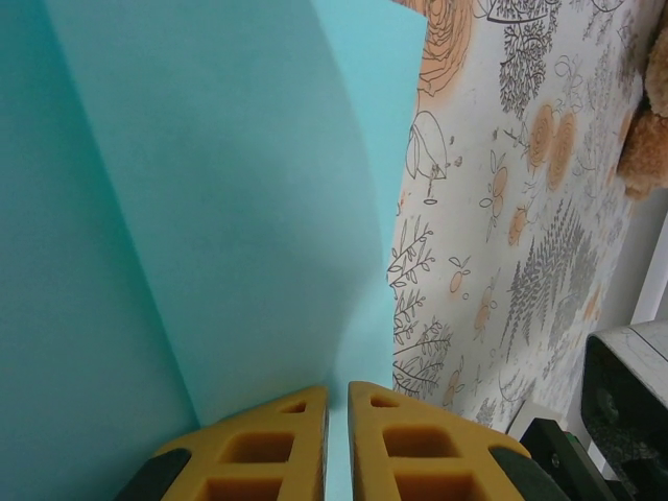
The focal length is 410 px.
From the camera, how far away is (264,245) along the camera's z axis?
0.232 feet

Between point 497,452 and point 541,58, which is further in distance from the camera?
point 541,58

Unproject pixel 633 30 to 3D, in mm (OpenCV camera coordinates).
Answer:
(193, -140, 259)

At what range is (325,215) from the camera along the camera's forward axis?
0.262 ft

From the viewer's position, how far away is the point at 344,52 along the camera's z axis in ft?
0.240

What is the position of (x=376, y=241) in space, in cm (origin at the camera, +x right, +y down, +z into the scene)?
(1.1, -0.2, 9.6)

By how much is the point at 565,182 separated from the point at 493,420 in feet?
0.487

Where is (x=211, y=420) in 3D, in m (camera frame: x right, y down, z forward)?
(-0.021, 0.031, 0.074)

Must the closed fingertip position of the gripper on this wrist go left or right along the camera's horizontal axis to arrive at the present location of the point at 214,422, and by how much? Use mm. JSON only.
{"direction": "left", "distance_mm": 23}

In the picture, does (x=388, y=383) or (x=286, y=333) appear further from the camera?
(x=388, y=383)

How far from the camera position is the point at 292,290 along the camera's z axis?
7.8 centimetres

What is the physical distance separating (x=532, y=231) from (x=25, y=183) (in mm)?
211

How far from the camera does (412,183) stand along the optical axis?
0.108m

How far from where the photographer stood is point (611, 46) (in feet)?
0.746

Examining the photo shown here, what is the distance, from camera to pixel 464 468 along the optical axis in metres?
0.058

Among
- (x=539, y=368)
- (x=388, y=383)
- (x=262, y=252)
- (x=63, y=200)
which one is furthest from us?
(x=539, y=368)

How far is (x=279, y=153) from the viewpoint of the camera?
68 mm

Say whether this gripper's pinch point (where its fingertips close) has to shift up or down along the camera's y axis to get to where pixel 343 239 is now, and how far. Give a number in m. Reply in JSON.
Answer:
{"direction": "up", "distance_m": 0.037}

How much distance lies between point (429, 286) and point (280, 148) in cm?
8.1

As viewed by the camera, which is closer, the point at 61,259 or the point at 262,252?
the point at 61,259

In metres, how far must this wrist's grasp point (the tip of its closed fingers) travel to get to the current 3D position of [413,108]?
0.072

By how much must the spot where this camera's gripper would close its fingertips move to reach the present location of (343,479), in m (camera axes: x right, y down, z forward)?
(0.002, 0.026, 0.016)

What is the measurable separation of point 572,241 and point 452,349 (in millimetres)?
185

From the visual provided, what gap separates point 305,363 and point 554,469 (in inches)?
4.48

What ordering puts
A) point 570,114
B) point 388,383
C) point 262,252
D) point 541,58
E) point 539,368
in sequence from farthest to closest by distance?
1. point 539,368
2. point 570,114
3. point 541,58
4. point 388,383
5. point 262,252

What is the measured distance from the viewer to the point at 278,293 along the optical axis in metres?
0.076

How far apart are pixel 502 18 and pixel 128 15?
0.372 feet
